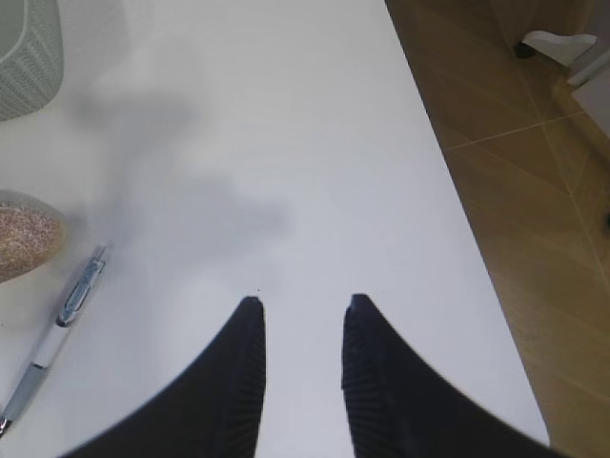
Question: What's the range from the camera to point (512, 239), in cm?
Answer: Close to 118.6 cm.

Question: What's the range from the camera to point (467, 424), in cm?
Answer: Close to 6.6 cm.

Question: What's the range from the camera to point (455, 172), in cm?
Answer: Close to 120.8 cm.

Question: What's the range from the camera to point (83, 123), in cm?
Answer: Close to 39.0 cm.

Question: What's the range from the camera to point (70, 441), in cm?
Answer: Close to 33.7 cm.

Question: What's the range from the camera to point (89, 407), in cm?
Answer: Close to 34.3 cm.

